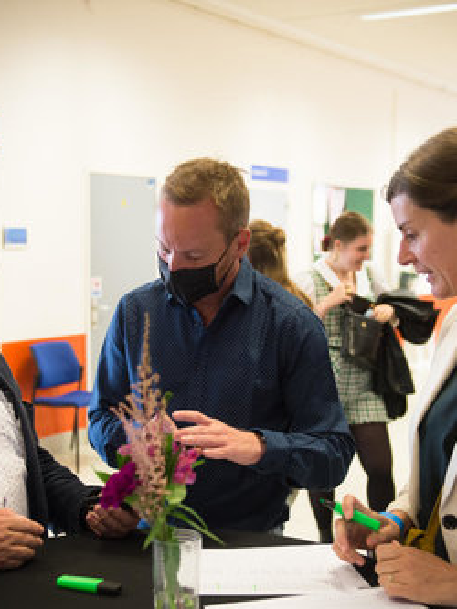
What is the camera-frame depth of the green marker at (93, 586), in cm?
148.5
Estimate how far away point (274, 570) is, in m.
1.591
